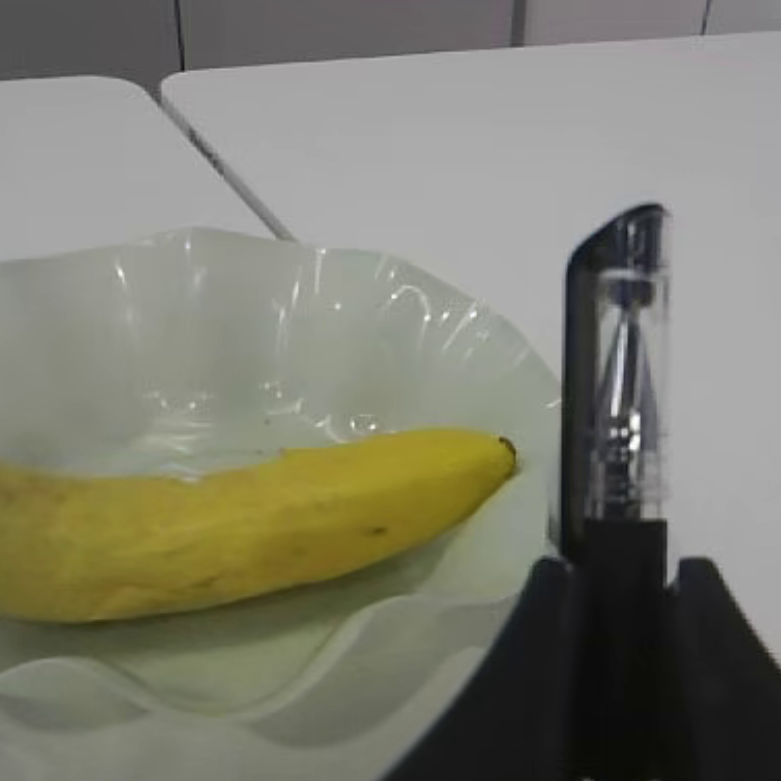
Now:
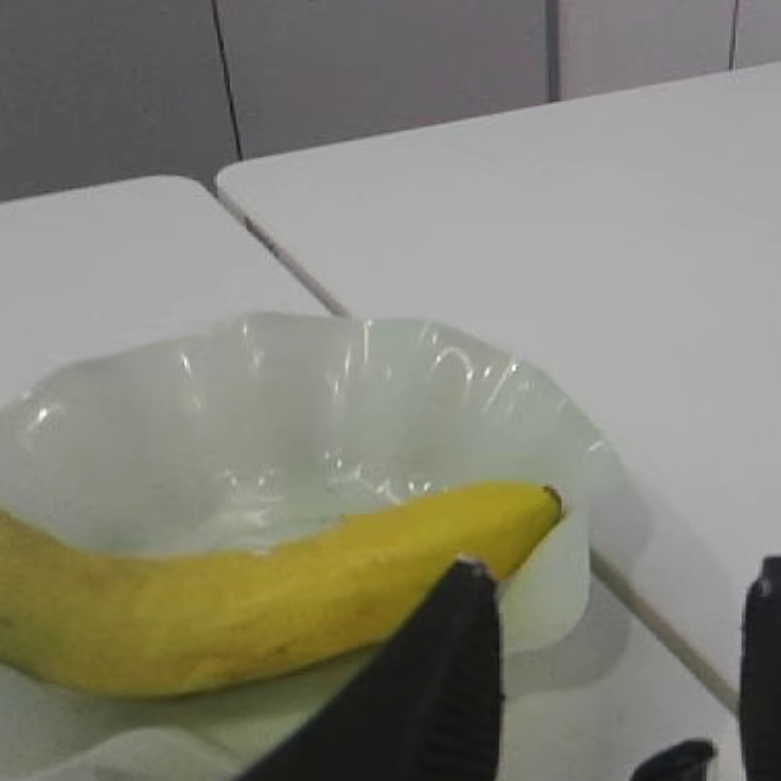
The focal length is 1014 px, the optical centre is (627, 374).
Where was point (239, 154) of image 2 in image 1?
[183, 65]
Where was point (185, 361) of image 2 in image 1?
[120, 272]
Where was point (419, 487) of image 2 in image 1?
[362, 427]
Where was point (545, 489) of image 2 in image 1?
[501, 441]
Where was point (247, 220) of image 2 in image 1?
[191, 131]
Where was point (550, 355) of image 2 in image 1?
[505, 304]
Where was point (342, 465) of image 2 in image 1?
[282, 396]
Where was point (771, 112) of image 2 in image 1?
[743, 83]
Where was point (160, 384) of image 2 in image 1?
[91, 292]
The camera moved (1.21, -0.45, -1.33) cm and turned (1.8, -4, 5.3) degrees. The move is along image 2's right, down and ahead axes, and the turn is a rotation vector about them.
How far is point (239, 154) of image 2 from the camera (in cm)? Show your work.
Match in image 1: (183, 65)
Lens distortion: small
Corrected for the turn = (183, 65) rotated by (-1.8, 4, -5.3) degrees = (244, 145)
Parallax in y = 145 − 154 = -9 px, too small to triangulate
Depth ≈ 130.4 cm
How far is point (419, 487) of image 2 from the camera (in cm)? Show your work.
Match in image 1: (362, 427)
Lens distortion: small
Corrected for the turn = (362, 427) rotated by (-1.8, 4, -5.3) degrees = (443, 479)
Parallax in x = 443 − 419 = 24 px
Pixels from centre = 443 − 627 = -184 px
Depth = (focal length × move right − pixels from centre × move ahead) ÷ parallax = (1014 × 1.21 − (-184) × (-1.33)) ÷ 24 = (1226.94 − 244.72) ÷ 24 = 982.22 ÷ 24 = 40.9 cm
